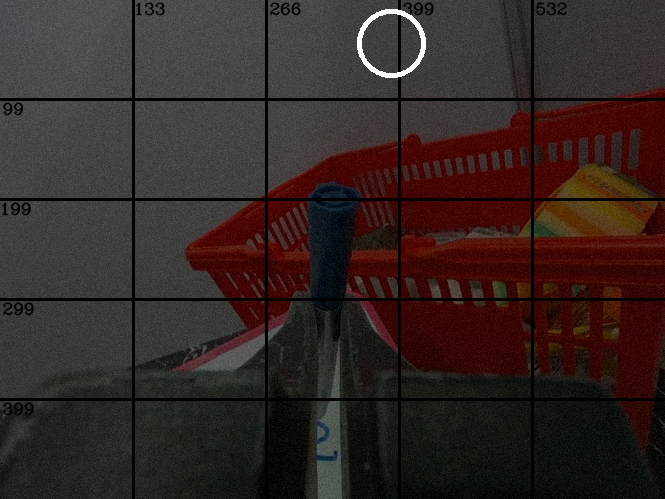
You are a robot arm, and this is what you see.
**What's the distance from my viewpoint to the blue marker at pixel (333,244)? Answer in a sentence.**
In this image, the depth of the blue marker at pixel (333,244) is roughly 0.10 m.

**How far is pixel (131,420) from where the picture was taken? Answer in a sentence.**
Pixel (131,420) sits 0.03 m from the camera.

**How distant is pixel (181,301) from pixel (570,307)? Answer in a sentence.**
The distance separating pixel (570,307) and pixel (181,301) is roughly 0.64 m.

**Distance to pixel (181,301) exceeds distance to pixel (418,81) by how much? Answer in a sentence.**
Along the optical axis, pixel (181,301) lies beyond pixel (418,81) by 0.11 m.

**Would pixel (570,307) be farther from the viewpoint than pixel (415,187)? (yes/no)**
no

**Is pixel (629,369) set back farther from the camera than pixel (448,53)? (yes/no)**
no

